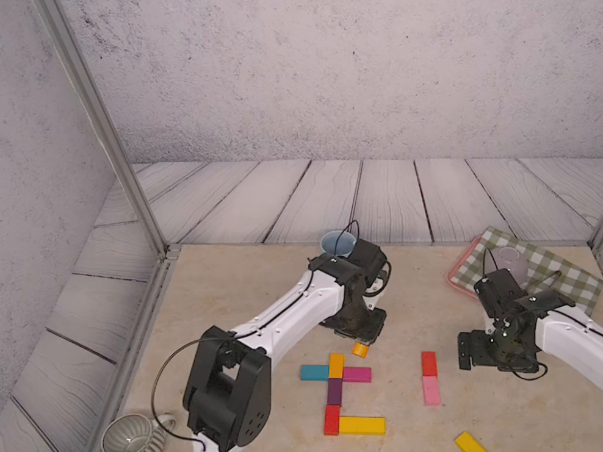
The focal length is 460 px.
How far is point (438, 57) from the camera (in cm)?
90.6
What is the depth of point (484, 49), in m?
0.895
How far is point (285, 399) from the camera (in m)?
0.949
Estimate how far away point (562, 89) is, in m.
0.955
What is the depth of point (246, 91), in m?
0.957
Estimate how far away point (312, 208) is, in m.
1.184
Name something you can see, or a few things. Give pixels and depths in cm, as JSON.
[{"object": "purple block", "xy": [334, 385], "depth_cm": 96.2}, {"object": "orange-yellow square block", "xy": [336, 358], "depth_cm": 100.5}, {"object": "magenta block", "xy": [352, 374], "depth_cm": 98.4}, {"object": "red block", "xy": [331, 413], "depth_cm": 93.3}, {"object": "teal block", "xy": [309, 371], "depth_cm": 98.1}]
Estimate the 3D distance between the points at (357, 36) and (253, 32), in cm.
19.7
